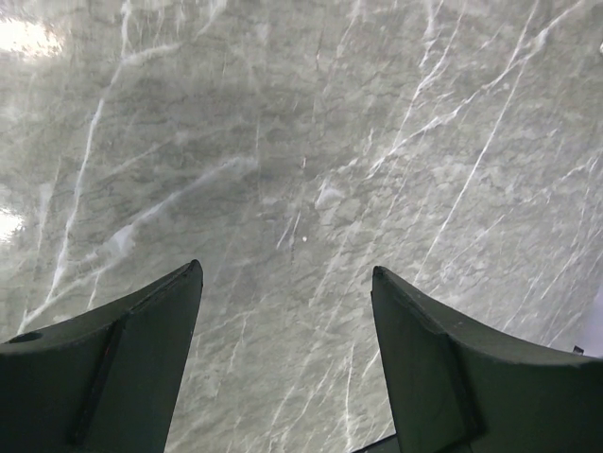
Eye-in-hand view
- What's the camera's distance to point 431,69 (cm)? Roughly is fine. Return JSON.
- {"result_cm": 28}
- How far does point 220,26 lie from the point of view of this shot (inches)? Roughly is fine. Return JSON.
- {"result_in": 8}
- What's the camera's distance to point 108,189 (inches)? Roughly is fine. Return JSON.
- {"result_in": 8}
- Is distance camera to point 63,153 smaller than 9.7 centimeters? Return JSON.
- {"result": false}
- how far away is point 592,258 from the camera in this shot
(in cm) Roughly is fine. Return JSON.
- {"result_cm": 55}
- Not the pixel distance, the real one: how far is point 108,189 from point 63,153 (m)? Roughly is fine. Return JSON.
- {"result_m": 0.03}
